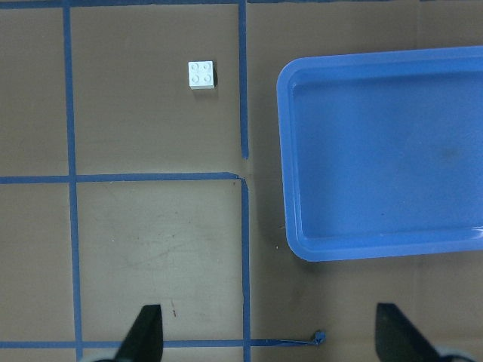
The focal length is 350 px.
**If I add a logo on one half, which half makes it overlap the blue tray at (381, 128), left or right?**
Right

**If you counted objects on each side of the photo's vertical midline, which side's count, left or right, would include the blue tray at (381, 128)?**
Right

